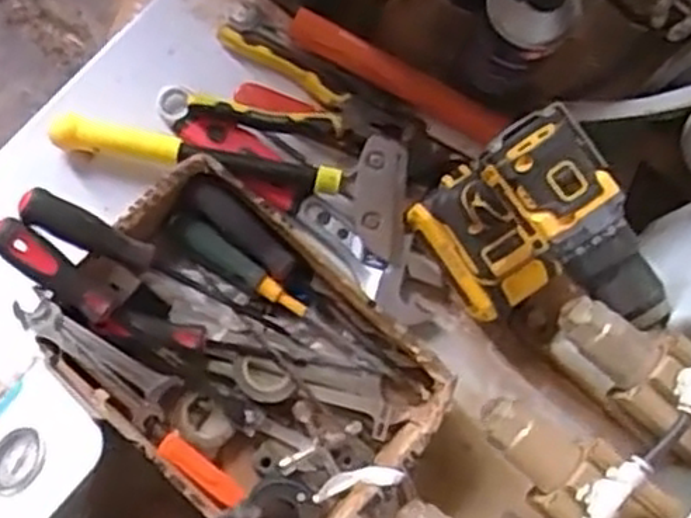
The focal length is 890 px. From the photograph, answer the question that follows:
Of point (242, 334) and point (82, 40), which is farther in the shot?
point (82, 40)

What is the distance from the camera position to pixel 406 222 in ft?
2.50

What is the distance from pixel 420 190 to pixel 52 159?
0.33 m

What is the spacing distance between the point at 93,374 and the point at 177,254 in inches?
4.72

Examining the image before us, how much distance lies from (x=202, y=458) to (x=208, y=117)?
0.939ft

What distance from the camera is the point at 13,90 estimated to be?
133.0cm

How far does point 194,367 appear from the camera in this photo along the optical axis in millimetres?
716

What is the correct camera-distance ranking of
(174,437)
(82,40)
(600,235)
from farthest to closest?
1. (82,40)
2. (174,437)
3. (600,235)

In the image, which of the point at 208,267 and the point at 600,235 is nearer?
the point at 600,235

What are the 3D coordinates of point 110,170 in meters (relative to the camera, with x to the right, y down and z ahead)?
(-0.207, -0.078, 0.768)

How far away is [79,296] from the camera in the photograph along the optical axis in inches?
25.90

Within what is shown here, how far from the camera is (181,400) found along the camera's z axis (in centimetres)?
72.1

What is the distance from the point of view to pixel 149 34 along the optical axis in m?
0.79

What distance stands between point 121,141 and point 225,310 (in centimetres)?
17.0

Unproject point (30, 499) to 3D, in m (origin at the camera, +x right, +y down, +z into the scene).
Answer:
(-0.204, 0.155, 0.565)

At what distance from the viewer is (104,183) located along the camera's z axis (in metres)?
0.76

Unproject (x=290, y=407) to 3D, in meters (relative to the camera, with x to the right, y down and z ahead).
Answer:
(-0.046, 0.121, 0.730)

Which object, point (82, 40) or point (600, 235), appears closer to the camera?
point (600, 235)

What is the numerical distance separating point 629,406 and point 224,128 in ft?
1.37

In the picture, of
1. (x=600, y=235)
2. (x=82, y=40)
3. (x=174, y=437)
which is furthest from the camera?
(x=82, y=40)

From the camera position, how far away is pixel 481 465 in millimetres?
765

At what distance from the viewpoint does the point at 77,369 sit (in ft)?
2.20

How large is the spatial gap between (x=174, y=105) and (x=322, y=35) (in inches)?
5.63
